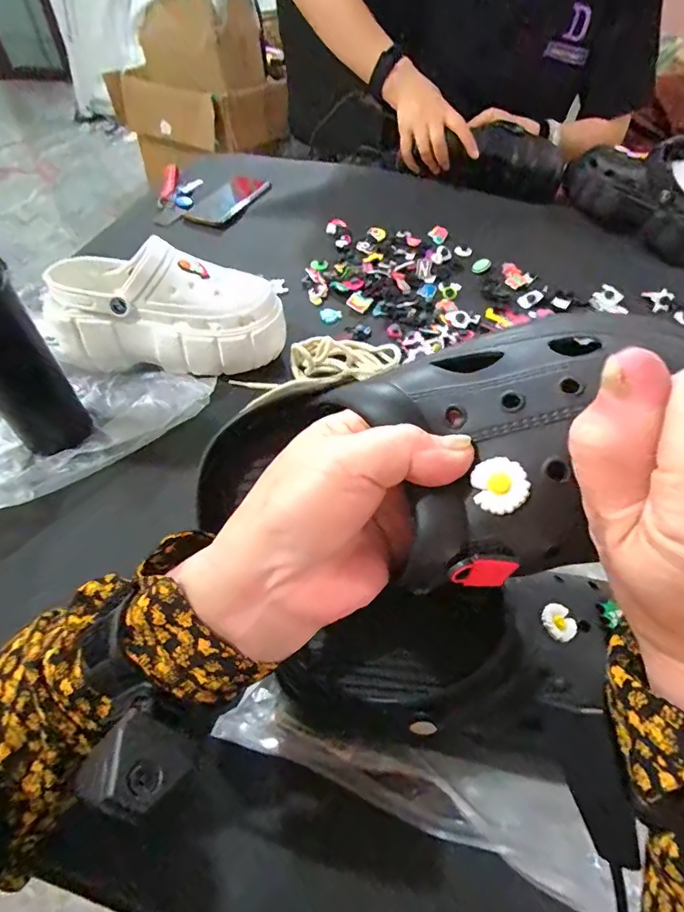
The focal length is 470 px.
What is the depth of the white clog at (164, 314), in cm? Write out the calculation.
Edge pixels: (43, 299), (284, 311)
True size ≈ 25.7 cm
Apparent size = sqrt((284 - 43)^2 + (311 - 299)^2) = 241 px
Distance from the camera = focal length * true size / apparent size = 470 * 25.7 / 241 = 50.1 cm
